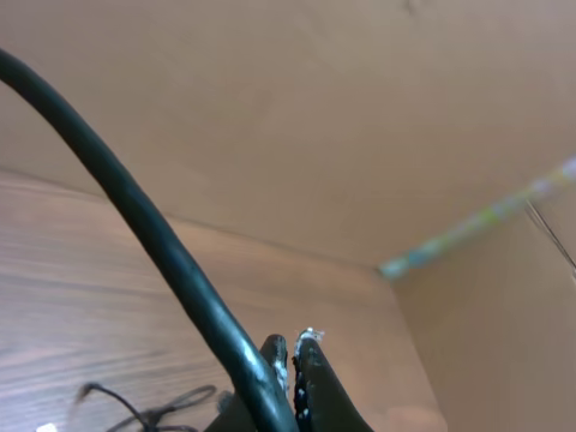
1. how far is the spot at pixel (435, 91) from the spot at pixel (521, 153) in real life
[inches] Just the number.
13.5
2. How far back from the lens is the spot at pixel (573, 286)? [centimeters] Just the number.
86.7
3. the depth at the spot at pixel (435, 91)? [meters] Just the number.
0.633
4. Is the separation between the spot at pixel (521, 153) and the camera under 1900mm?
yes
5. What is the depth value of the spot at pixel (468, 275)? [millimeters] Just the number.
1045
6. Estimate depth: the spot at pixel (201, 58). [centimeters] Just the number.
49.7
